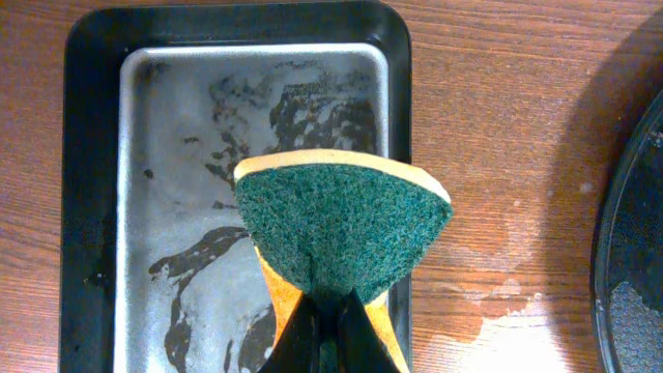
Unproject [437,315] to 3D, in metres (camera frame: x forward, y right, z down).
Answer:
(0.211, 0.067, 0.081)

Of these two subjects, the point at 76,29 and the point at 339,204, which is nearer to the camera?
the point at 339,204

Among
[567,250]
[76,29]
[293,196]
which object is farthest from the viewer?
[567,250]

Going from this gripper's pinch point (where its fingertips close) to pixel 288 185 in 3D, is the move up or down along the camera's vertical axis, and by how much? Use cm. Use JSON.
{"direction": "up", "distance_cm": 3.4}

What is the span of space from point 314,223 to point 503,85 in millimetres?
187

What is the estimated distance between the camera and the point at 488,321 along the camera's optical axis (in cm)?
20.9

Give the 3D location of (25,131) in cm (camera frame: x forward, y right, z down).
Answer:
(23.3, -21.4, -3.9)

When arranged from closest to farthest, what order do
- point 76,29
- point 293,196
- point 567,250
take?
1. point 293,196
2. point 76,29
3. point 567,250

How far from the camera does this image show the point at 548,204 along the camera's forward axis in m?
0.208

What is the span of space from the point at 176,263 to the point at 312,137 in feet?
0.394

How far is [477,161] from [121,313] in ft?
0.815

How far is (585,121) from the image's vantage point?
0.684ft

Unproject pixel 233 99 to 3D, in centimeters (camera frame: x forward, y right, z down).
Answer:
(21.8, -6.4, -5.7)

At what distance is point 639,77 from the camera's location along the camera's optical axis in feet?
0.680

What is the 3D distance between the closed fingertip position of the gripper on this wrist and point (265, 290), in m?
0.129

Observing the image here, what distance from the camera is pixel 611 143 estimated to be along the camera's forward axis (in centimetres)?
20.7

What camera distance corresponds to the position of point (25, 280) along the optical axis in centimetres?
22.8

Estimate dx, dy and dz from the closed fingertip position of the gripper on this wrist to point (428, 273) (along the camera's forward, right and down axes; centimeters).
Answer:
(11.7, 6.2, 2.0)

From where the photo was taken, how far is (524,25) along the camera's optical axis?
0.699 feet

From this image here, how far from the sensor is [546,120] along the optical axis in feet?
0.689

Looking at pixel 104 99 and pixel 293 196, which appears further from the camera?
pixel 104 99

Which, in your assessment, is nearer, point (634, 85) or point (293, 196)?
point (293, 196)

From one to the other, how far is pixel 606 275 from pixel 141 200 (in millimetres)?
283

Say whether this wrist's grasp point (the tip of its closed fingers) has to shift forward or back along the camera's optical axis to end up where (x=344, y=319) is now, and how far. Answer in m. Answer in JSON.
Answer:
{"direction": "back", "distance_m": 0.022}

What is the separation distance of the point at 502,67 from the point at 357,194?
182 millimetres

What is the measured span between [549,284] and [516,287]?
0.067 ft

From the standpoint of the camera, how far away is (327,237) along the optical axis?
84mm
